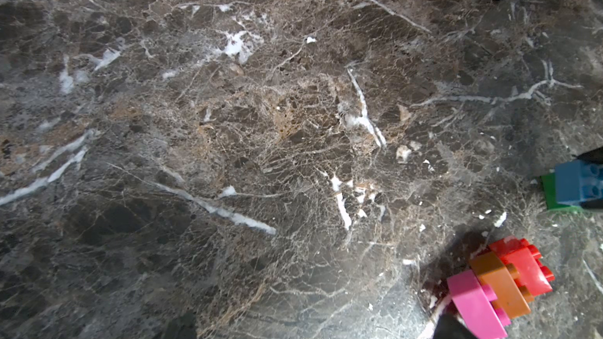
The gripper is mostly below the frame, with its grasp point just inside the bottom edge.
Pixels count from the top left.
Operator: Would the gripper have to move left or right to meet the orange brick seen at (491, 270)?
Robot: Right.
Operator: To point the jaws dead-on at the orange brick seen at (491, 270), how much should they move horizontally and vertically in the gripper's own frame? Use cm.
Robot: 12.5 cm right; 4.7 cm down.
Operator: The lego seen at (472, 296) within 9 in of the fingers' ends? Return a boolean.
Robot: True
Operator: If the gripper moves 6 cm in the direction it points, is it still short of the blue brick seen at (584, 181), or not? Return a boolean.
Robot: True
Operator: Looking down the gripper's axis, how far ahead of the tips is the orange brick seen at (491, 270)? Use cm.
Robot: ~7.2 cm.
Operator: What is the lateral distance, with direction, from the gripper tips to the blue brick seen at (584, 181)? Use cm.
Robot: 21.9 cm right.
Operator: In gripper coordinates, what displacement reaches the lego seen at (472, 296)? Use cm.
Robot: 10.9 cm right; 5.6 cm down; 6.0 cm forward.
